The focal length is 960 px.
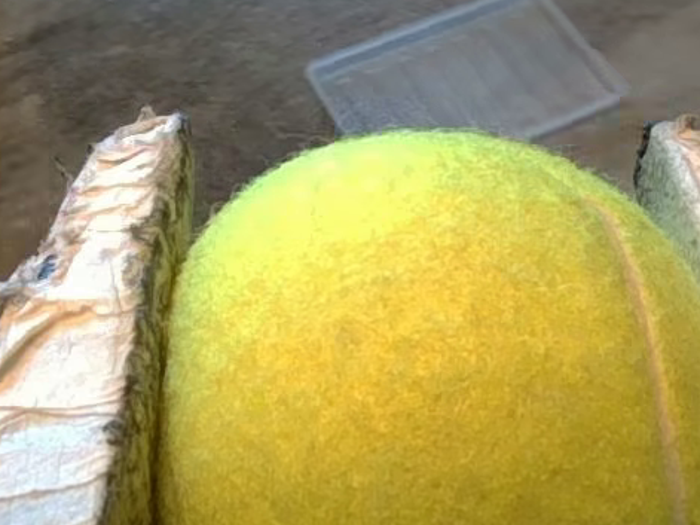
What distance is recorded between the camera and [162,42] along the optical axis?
101.9 centimetres

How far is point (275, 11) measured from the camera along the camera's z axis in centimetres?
103.6

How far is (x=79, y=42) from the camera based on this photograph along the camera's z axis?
1026 millimetres

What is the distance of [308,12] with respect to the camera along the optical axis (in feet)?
3.389

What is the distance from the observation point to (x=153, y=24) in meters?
1.034

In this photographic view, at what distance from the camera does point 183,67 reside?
999mm

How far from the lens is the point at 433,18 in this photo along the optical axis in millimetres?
1017

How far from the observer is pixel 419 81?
97.0 cm

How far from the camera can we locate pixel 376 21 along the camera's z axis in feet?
3.344
